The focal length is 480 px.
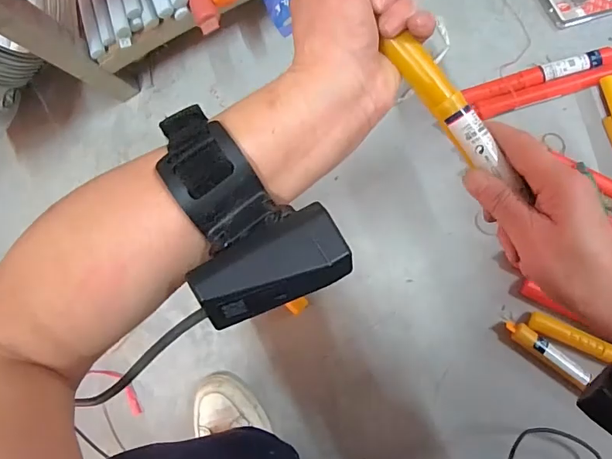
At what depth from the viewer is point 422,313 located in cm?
50.3

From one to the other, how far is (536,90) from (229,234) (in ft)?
1.395

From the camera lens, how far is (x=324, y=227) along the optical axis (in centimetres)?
20.8

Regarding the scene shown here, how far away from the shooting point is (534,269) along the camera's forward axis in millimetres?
222

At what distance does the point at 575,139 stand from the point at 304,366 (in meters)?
0.411

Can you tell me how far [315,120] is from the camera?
21.3 centimetres

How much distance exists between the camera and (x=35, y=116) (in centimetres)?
61.7

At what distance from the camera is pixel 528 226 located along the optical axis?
0.221m

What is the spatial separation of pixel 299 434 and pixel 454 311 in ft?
0.751

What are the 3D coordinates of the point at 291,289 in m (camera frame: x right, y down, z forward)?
(-0.007, 0.026, 0.209)

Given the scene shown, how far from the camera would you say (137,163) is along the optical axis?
0.211 meters

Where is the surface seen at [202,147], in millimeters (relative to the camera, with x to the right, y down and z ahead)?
(-46, -35, 201)

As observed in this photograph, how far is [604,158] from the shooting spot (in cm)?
47.6

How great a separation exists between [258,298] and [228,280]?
0.60 inches

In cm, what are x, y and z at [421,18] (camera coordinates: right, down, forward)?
(5.5, -11.0, 22.4)

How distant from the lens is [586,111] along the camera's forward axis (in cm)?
48.1
